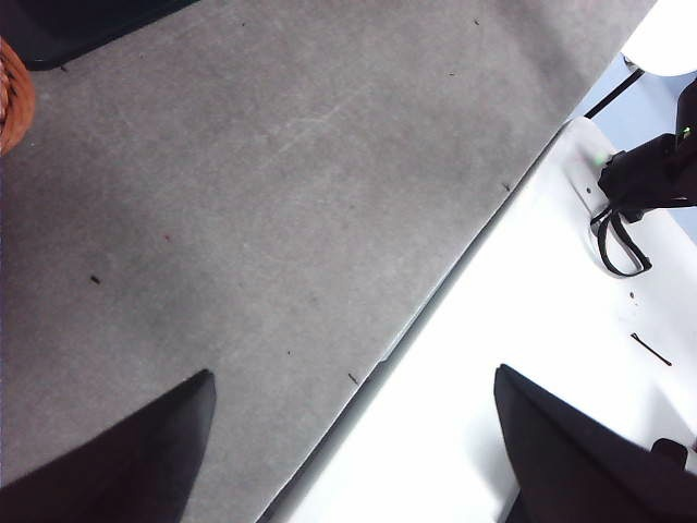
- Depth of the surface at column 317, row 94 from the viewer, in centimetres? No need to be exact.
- 35 centimetres.
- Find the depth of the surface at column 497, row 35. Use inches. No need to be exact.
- 18 inches.
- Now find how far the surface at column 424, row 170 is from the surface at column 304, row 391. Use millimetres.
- 192 millimetres.
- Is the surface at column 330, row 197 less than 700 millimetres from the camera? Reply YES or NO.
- YES.
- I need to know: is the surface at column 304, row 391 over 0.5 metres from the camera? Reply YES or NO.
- NO.
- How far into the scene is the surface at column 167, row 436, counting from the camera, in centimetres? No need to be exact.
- 10 centimetres.
